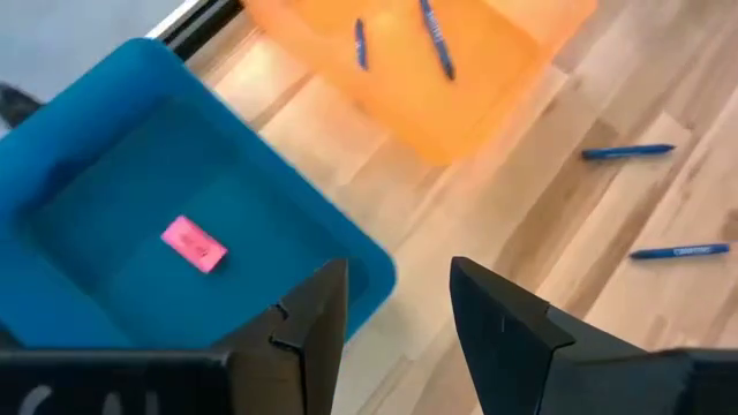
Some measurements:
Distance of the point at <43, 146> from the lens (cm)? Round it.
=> It's roughly 26 cm from the lens.
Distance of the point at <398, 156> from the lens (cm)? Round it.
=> It's roughly 33 cm from the lens.
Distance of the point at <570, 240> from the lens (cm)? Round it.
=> It's roughly 32 cm from the lens.
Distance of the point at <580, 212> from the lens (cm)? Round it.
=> It's roughly 33 cm from the lens.
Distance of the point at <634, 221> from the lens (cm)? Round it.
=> It's roughly 33 cm from the lens.
